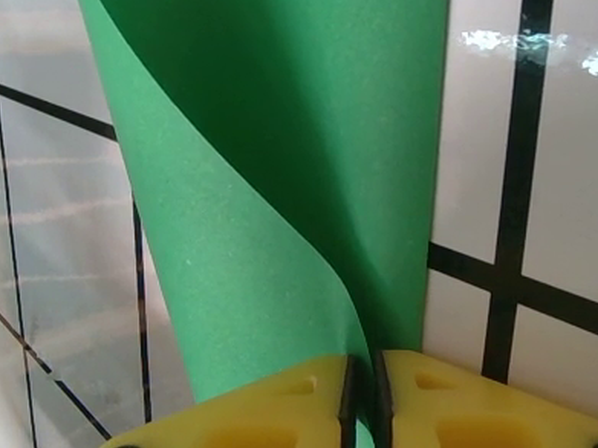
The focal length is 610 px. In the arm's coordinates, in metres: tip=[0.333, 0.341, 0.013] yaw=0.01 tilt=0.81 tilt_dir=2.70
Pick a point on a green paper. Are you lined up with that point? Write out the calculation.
Green paper: at (271, 58)
Spot straight below the gripper: (367, 383)
Gap right in the image ≈ -0.015 m
Gap up in the image ≈ 0.049 m
Image right, in the arm's axes = (cos(yaw), sin(yaw)) = (cos(0.01), sin(0.01)) = (1.000, 0.010)
Image up, in the arm's axes = (-sin(yaw), cos(yaw)) = (-0.010, 1.000)
Move = gap right × image right + gap up × image up = -0.015 × (1.000, 0.010) + 0.049 × (-0.010, 1.000) = (-0.015, 0.049) m
Target = tip + move = (0.333, 0.341) + (-0.015, 0.049) = (0.318, 0.390) m
Distance to move = √((-0.015)² + 0.049²) = 0.051 m
Lined up (within 0.02 m)? 0.051 ≥ 0.02, so no
